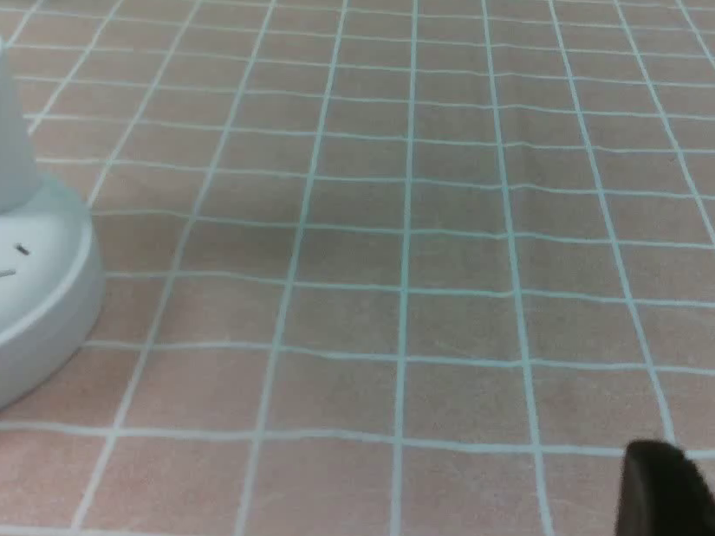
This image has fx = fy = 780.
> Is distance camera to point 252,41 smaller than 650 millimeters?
yep
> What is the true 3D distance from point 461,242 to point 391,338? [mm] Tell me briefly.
approx 68 millimeters
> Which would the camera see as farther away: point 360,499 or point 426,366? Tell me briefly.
Point 426,366 is further.
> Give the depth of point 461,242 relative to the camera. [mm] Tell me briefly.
Its depth is about 345 millimeters.
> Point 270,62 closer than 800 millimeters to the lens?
yep
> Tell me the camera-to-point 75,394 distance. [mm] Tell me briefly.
Point 75,394 sits about 277 millimeters away.
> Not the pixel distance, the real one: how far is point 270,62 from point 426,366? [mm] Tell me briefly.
About 242 millimeters.
